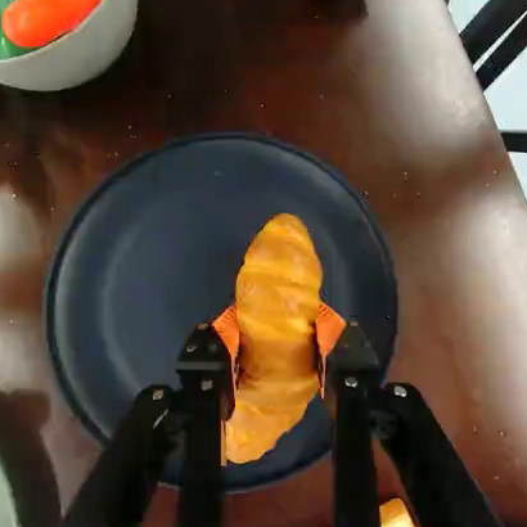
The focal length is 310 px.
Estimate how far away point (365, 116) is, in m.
0.254
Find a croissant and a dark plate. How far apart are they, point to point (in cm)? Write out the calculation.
Croissant: at (282, 273), depth ≈ 15.9 cm
Dark plate: at (151, 251), depth ≈ 23.7 cm
Offset in the image plane ≈ 10.2 cm
Depth offset = 23.7 − 15.9 = 7.8 cm
Distance = √(offset in the image plane² + depth offset²) = √(10.2² + 7.8²) = 12.8 cm
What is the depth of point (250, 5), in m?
0.268
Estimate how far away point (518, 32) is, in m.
0.342
